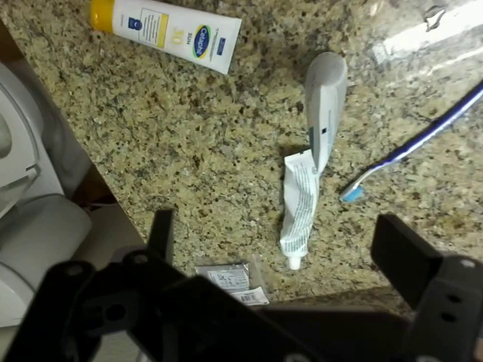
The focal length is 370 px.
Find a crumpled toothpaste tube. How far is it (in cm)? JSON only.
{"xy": [300, 206], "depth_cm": 44.2}
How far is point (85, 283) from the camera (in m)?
0.10
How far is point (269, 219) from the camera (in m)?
0.50
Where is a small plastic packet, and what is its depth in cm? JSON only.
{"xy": [234, 278], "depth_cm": 55.8}
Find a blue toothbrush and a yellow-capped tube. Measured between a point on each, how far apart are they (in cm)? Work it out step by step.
Blue toothbrush: pixel (419, 138), depth: about 38.6 cm
Yellow-capped tube: pixel (175, 33), depth: about 39.9 cm
Gap in the image plane: about 28.1 cm
Depth gap = 39.9 - 38.6 = 1.3 cm
Distance = sqrt(gap in the image plane^2 + depth gap^2) = sqrt(28.1^2 + 1.3^2) = 28.1 cm
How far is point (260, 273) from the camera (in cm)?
54.6
